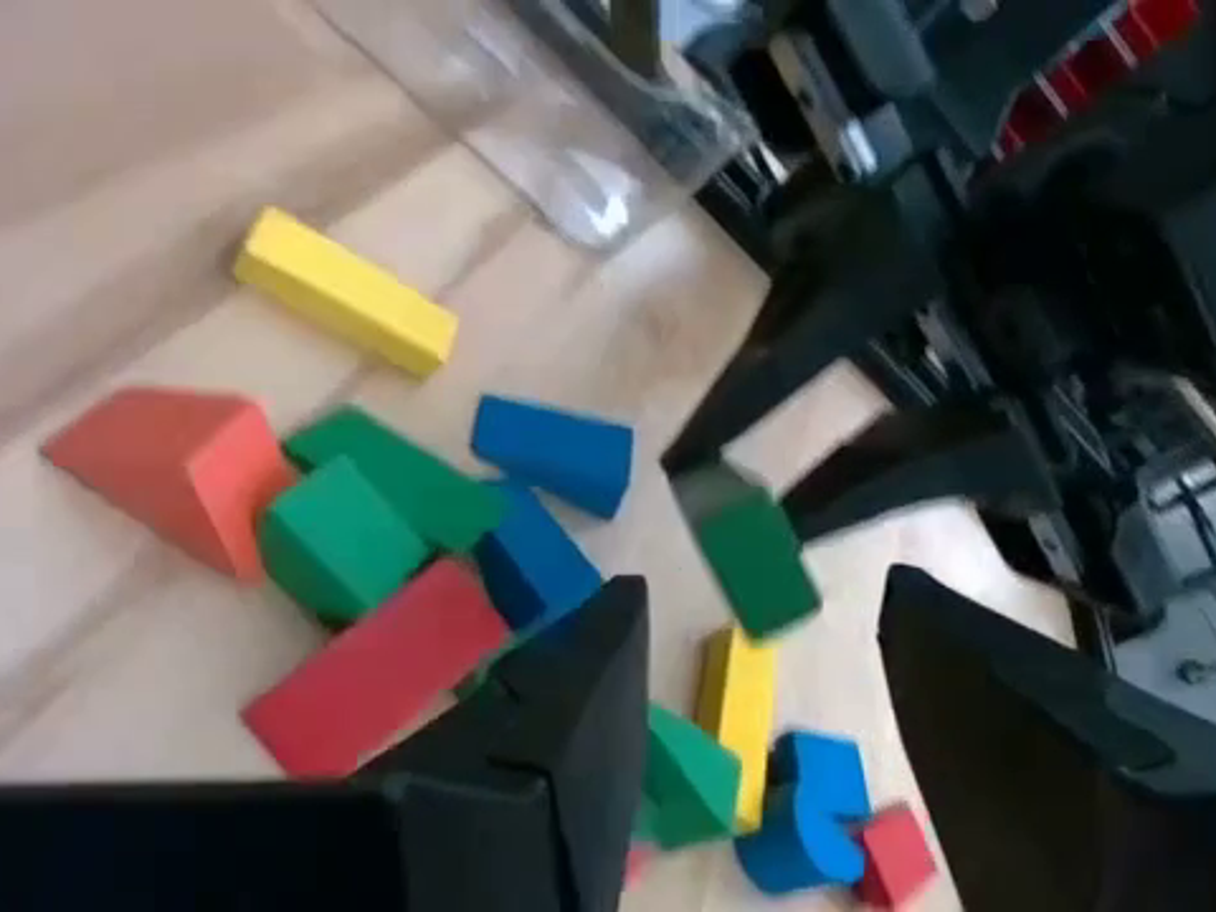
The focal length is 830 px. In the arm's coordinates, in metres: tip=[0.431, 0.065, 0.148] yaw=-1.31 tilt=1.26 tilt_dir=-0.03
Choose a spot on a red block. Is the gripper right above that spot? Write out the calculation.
Red block: at (330, 718)
Spot straight below the gripper: (294, 896)
Offset right in the picture ≈ -0.007 m, after correcting for the viewing angle (in raw pixels, the point is right of the landing spot)
Offset up in the picture ≈ 0.038 m
Picture right, in the arm's axes = (cos(yaw), sin(yaw)) = (cos(-1.31), sin(-1.31)) = (0.258, -0.966)
Picture up, in the arm's axes = (-sin(yaw), cos(yaw)) = (0.966, 0.258)
Move = offset right × picture right + offset up × picture up = -0.007 × (0.258, -0.966) + 0.038 × (0.966, 0.258) = (0.035, 0.017) m
Goal = tip + move = (0.431, 0.065) + (0.035, 0.017) = (0.466, 0.082) m
Distance to move = √(0.035² + 0.017²) = 0.039 m
Lined up (within 0.02 m)? 0.039 ≥ 0.02, so no
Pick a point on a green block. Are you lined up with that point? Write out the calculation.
Green block: at (454, 507)
Spot straight below the gripper: (294, 896)
Offset right in the picture ≈ 0.003 m
Offset up in the picture ≈ 0.106 m
Picture right, in the arm's axes = (cos(yaw), sin(yaw)) = (cos(-1.31), sin(-1.31)) = (0.258, -0.966)
Picture up, in the arm's axes = (-sin(yaw), cos(yaw)) = (0.966, 0.258)
Move = offset right × picture right + offset up × picture up = 0.003 × (0.258, -0.966) + 0.106 × (0.966, 0.258) = (0.103, 0.024) m
Goal = tip + move = (0.431, 0.065) + (0.103, 0.024) = (0.534, 0.089) m
Distance to move = √(0.103² + 0.024²) = 0.106 m
Lined up (within 0.02 m)? 0.106 ≥ 0.02, so no
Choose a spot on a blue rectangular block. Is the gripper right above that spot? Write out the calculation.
Blue rectangular block: at (561, 452)
Spot straight below the gripper: (294, 896)
Offset right in the picture ≈ 0.040 m
Offset up in the picture ≈ 0.161 m
Picture right, in the arm's axes = (cos(yaw), sin(yaw)) = (cos(-1.31), sin(-1.31)) = (0.258, -0.966)
Picture up, in the arm's axes = (-sin(yaw), cos(yaw)) = (0.966, 0.258)
Move = offset right × picture right + offset up × picture up = 0.040 × (0.258, -0.966) + 0.161 × (0.966, 0.258) = (0.166, 0.003) m
Goal = tip + move = (0.431, 0.065) + (0.166, 0.003) = (0.597, 0.068) m
Distance to move = √(0.166² + 0.003²) = 0.166 m
Lined up (within 0.02 m)? 0.166 ≥ 0.02, so no
